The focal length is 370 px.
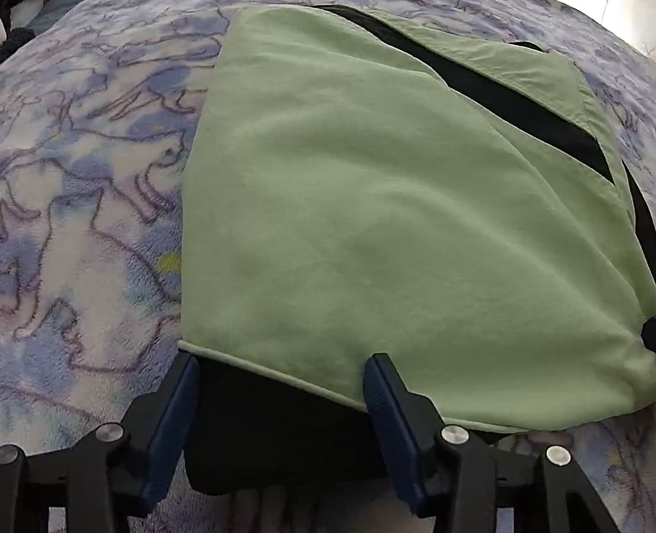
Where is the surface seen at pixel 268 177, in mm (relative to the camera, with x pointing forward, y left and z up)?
(125, 20, 31)

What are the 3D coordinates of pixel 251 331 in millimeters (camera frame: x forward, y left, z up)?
(102, 21, -19)

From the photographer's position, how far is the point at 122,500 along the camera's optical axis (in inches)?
2.13

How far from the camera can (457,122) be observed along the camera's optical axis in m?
0.148

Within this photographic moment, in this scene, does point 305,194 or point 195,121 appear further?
point 195,121

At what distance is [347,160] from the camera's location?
0.134 m

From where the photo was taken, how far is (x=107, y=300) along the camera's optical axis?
0.144m

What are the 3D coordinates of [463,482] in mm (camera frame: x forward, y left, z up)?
(60, -28, -41)

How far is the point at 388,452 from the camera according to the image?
0.269ft

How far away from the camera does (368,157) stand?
13.6cm

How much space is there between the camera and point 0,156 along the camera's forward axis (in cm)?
19.3

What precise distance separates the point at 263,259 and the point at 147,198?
0.104 metres

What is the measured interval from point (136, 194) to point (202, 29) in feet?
0.690

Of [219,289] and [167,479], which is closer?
[167,479]

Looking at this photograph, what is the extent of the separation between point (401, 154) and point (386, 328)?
0.230 feet

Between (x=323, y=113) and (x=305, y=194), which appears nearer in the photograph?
(x=305, y=194)

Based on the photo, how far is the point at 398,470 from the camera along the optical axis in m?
0.075

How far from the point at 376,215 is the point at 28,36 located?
0.658m

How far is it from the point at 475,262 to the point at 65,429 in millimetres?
167

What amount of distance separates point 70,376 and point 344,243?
0.125 meters

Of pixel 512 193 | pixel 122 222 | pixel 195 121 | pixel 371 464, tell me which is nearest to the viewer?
pixel 371 464

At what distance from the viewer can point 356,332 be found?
0.104 m

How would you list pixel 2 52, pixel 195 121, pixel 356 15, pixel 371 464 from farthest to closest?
pixel 2 52
pixel 356 15
pixel 195 121
pixel 371 464
